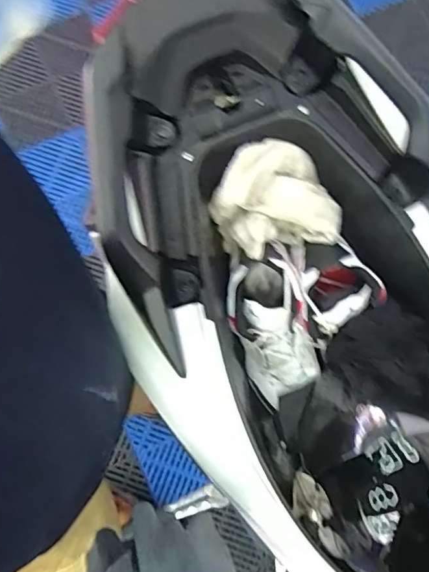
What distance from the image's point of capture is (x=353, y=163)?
0.627 meters

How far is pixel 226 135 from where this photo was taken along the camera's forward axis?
65.4 cm

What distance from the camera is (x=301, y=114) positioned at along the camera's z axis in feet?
2.096

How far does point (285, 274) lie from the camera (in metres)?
0.641

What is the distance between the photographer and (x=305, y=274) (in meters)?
0.652

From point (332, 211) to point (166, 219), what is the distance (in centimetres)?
21.9

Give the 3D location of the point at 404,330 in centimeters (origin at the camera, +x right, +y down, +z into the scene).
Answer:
(24.9, 5.9, 62.1)

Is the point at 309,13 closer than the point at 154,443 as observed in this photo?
Yes

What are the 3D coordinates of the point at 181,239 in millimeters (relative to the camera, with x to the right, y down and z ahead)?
(-38, -55, 616)

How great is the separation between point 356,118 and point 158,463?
1032mm

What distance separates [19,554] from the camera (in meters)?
0.439

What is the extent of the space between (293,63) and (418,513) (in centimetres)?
61.4

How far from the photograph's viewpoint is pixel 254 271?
27.35 inches

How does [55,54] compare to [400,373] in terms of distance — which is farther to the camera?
[55,54]

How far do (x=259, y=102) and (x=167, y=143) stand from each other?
0.134m

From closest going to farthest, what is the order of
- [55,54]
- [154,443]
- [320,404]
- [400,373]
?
[400,373]
[320,404]
[154,443]
[55,54]

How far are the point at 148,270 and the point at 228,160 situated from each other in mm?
193

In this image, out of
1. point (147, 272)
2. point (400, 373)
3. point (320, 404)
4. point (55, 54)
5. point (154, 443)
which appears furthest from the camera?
point (55, 54)

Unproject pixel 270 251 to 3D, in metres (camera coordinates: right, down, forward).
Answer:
(0.075, -0.043, 0.647)

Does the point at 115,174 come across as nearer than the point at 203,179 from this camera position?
Yes

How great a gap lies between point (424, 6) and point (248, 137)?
1317 millimetres

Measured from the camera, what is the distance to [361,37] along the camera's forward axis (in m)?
0.596

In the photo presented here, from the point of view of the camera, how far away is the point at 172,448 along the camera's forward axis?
1.326m
